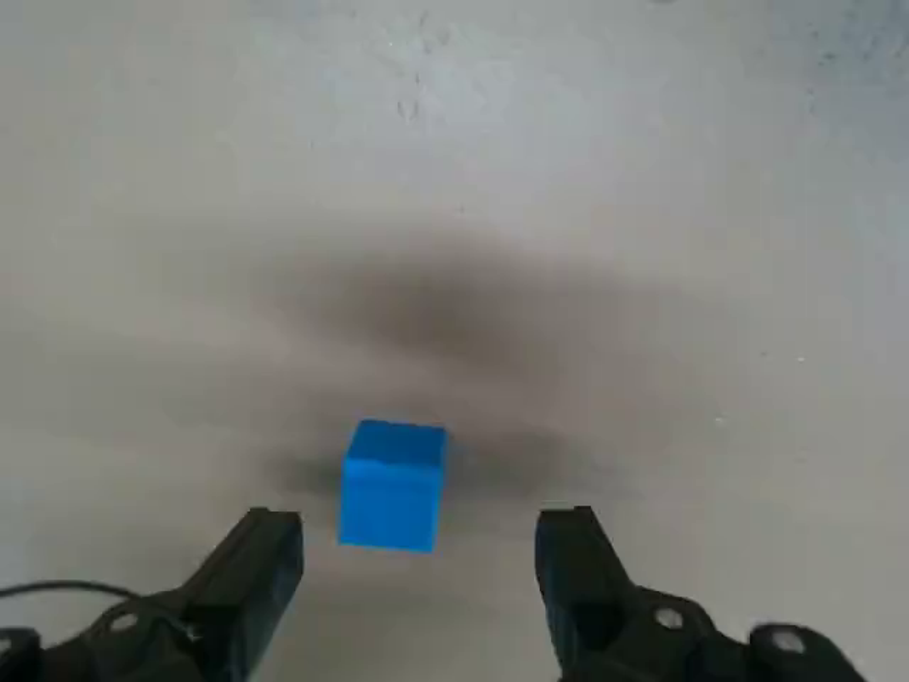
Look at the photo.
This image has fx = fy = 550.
1. Can I get the width of the blue magnetic block (inches)? Leave out the unit.
1.3
2. At what distance from the camera does the blue magnetic block appear (inches)? Leave out the unit.
7.3
